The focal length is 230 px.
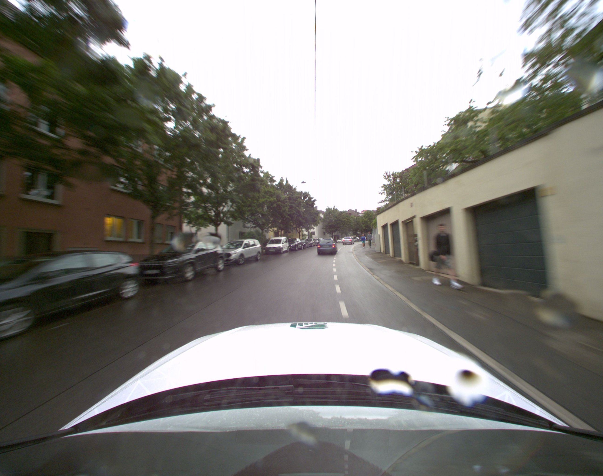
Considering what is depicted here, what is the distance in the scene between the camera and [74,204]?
10765 millimetres

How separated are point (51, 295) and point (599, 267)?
9.59 meters

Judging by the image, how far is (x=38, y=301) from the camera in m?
4.30

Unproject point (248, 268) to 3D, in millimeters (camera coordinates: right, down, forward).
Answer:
(-3034, 1667, 11953)

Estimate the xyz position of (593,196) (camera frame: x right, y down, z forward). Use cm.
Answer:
(439, -61, 344)

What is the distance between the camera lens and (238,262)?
14636mm

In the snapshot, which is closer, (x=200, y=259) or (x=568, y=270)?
(x=568, y=270)

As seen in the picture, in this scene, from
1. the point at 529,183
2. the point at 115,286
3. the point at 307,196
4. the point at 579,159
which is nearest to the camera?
the point at 579,159

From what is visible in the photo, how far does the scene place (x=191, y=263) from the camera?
913cm

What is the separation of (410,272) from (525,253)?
4.15 metres

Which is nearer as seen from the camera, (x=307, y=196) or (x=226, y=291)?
(x=226, y=291)

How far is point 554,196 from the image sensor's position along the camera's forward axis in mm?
4081

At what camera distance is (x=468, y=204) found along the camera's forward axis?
6487 millimetres

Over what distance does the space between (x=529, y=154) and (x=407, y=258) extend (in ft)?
27.3

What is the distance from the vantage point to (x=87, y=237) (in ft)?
37.0

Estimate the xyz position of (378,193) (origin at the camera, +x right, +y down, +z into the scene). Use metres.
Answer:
(13.23, -7.77, 40.86)

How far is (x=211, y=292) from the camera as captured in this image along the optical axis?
21.8ft

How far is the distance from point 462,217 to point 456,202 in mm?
540

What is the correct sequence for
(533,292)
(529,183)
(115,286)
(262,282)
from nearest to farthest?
(529,183) → (533,292) → (115,286) → (262,282)

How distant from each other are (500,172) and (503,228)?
135 centimetres

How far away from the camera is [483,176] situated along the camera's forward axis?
581cm

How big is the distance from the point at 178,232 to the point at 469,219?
18996 mm

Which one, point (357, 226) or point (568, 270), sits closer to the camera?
point (568, 270)
